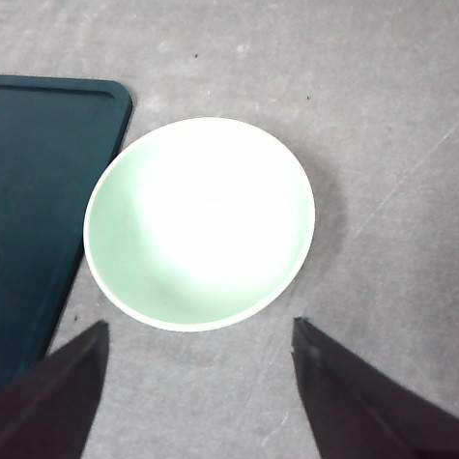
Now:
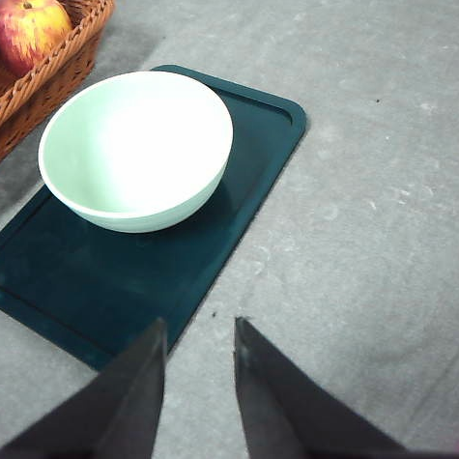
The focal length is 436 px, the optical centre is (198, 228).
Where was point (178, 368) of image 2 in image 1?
hidden
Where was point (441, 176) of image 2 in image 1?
[262, 117]
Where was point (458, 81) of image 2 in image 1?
[268, 12]
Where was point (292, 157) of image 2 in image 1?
[124, 139]
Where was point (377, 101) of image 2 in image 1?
[195, 57]
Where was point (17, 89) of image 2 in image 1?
out of view
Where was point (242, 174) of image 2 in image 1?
[78, 170]
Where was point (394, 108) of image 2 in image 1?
[212, 59]
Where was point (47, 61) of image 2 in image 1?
out of view
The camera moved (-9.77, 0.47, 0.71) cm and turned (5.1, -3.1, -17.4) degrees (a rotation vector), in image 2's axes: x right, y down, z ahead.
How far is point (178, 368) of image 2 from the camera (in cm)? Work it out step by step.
Match in image 1: hidden, so can't triangulate
Depth by eye ~ 27.6 cm
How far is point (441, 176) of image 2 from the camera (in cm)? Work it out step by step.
Match in image 1: (262, 117)
Lens distortion: small
Without the rotation = (262, 117) rotated by (-5.1, 3.1, 17.4) degrees = (309, 183)
Shift in x = 309 - 441 = -132 px
Pixels from centre = 309 - 198 = 111 px
Depth = (focal length * move right - pixels from centre * move ahead) / shift = (436 * (-9.77) - 111 * 0.71) / (-132) = (-4259.72 - 78.81) / (-132) = -4338.53 / (-132) = 32.9 cm
